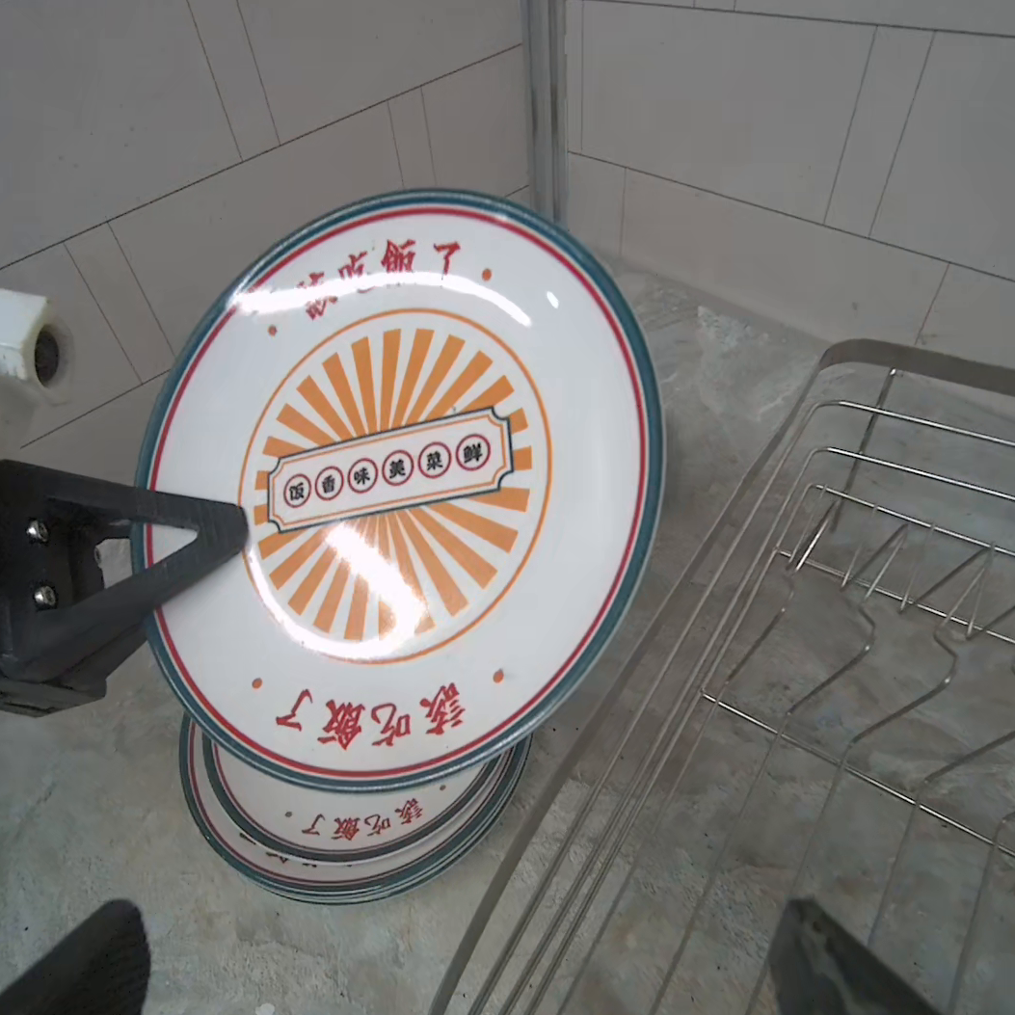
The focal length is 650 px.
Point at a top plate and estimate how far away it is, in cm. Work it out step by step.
Location: (408, 393)
Edges: (378, 198), (427, 780)
Apparent size = √((427 − 378)² + (780 − 198)²) = 584 px
True size ≈ 17.9 cm
Depth = focal length × true size / apparent size = 650 × 17.9 / 584 = 19.9 cm
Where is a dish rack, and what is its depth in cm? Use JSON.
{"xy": [999, 695], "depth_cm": 34.2}
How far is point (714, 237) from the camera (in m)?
0.607
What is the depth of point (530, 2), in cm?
61.2
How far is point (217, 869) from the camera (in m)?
0.353
